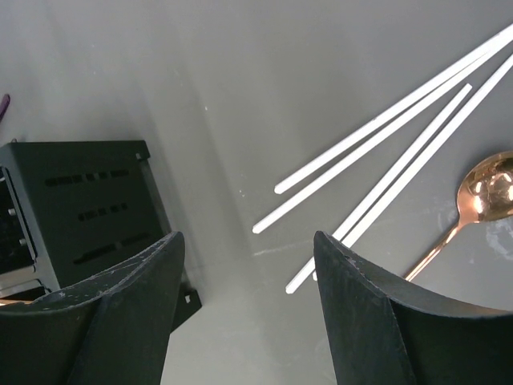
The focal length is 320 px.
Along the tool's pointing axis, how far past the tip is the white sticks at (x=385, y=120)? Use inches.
4.3 in.

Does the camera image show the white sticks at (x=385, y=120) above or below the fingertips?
Above.

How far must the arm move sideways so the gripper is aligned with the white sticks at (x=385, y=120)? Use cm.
Right: 9.9 cm.

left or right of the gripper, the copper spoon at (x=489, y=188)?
Right.

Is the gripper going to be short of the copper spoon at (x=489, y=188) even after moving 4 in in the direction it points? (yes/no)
No.

